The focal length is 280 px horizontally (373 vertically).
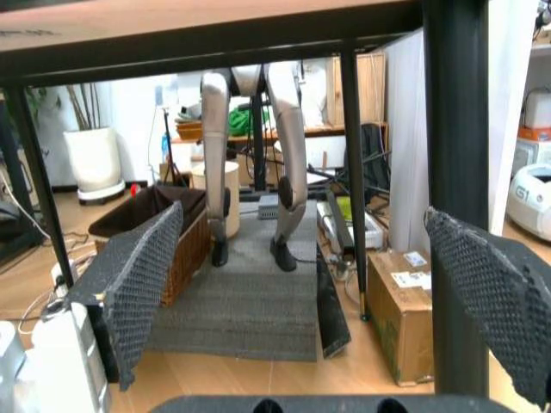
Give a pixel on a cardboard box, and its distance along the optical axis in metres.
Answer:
(400, 311), 0.777 metres

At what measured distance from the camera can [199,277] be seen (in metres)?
1.173

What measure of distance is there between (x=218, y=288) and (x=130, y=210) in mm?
472

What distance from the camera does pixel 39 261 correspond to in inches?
66.22

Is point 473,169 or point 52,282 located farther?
point 52,282

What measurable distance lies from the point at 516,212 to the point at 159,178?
2629mm

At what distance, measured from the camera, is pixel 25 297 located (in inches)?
54.24

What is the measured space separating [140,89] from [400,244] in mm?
2427

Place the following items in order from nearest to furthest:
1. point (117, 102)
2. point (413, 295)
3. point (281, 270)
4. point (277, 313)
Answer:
point (413, 295) < point (277, 313) < point (281, 270) < point (117, 102)

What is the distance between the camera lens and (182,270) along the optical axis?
1.090 meters

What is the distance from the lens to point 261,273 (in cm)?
117.3

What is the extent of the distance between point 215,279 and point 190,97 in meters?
1.723

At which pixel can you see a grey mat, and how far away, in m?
[250,301], 1.024 m

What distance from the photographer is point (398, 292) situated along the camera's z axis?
0.837 m

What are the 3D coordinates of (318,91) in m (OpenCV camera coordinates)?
(0.390, -0.732, 2.379)

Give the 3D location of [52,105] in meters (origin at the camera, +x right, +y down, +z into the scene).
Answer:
(-2.122, -0.718, 2.643)

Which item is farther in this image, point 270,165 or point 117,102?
point 117,102

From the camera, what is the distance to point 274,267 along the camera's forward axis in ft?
3.932

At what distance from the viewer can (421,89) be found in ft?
3.218

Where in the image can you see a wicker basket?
(189, 254)
